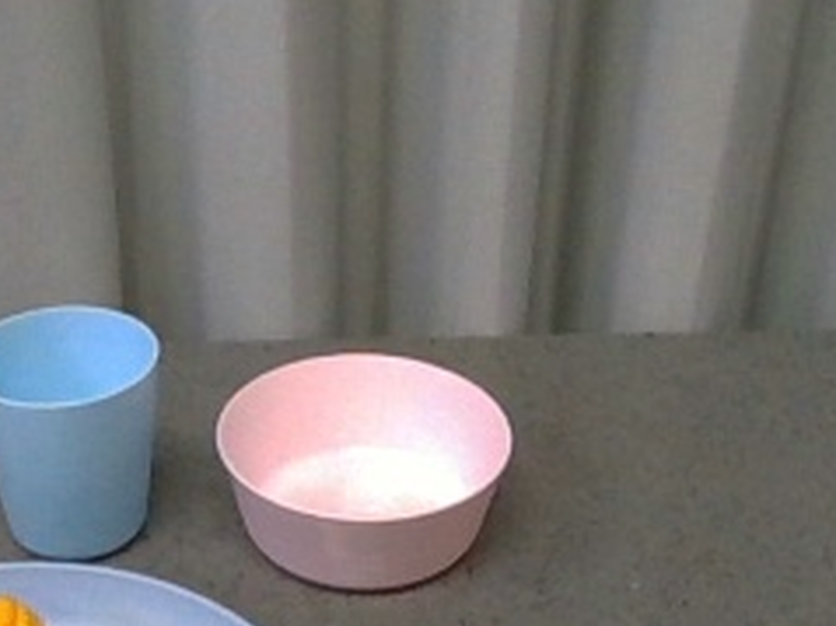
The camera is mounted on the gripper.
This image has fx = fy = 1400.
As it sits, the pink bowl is 5 cm tall.
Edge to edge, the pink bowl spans 11 cm.
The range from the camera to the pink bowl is 61 cm.
